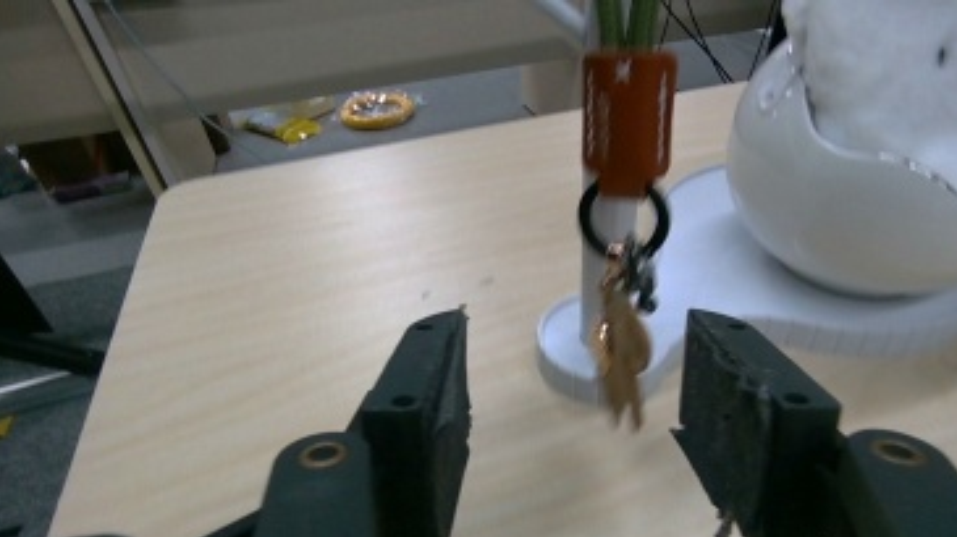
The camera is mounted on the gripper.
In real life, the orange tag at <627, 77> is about 4.1 centimetres long.
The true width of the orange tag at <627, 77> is 2.6 centimetres.
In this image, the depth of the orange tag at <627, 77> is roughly 16.2 centimetres.
